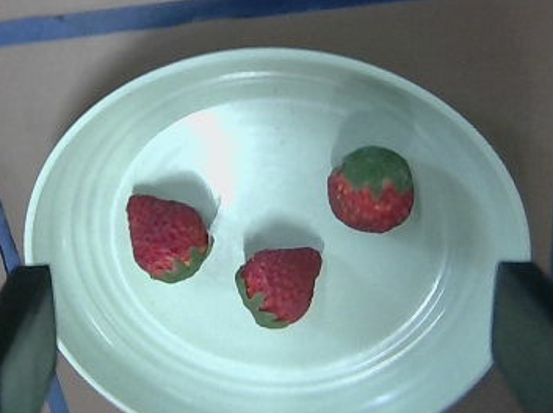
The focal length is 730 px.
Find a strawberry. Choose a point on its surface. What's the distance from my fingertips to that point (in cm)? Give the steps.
Where the fingertips would meet: at (271, 285), depth ≈ 15.9 cm
Strawberry: at (372, 193), depth ≈ 26.0 cm
Forward = object depth - fingertip depth = 26.0 - 15.9 = 10.1 cm
Right of the fingertips ≈ 4.3 cm
Down from the fingertips ≈ -0.8 cm
Straight-line distance = √(forward² + right² + down²) = √(10.1² + 4.3² + (-0.8)²) = 11.0 cm
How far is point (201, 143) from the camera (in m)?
0.286
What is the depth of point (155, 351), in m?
0.332
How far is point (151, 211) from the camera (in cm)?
28.9
